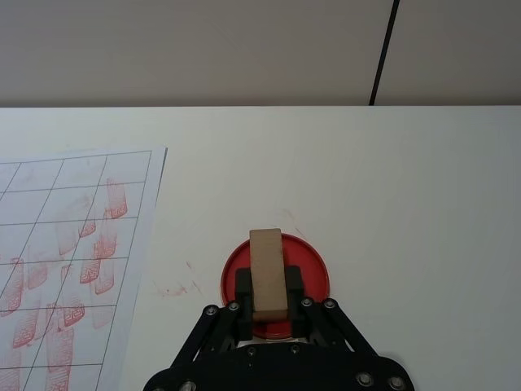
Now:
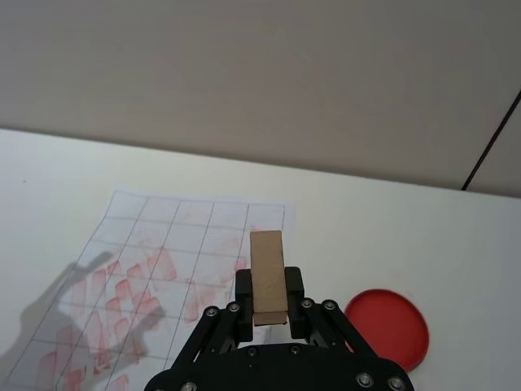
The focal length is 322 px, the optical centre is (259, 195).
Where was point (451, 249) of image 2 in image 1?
[351, 174]
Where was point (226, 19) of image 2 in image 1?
out of view
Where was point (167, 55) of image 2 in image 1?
out of view
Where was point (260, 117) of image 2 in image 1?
[101, 39]
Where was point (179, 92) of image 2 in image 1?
out of view
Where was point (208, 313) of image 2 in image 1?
on the gripper
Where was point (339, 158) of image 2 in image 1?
[215, 84]
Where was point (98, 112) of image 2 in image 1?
out of view
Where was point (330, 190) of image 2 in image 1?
[208, 125]
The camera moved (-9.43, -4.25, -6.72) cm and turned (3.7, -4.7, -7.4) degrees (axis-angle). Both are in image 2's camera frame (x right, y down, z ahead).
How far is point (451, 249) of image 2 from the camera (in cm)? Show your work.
Match in image 1: (351, 174)
Lens distortion: small
With the camera's turn undone = (351, 174) rotated by (-3.7, 4.7, 7.4) degrees = (381, 209)
Shift in x = 381 - 451 = -70 px
Pixels from centre = 381 - 259 = 122 px
Depth = (focal length * move right - pixels from centre * move ahead) / shift = (322 * (-9.43) - 122 * (-6.72)) / (-70) = (-3036.46 - (-819.84)) / (-70) = -2216.62 / (-70) = 31.7 cm
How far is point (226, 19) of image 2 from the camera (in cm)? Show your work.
Match in image 1: out of view, so can't triangulate
Estimated depth: about 28.0 cm
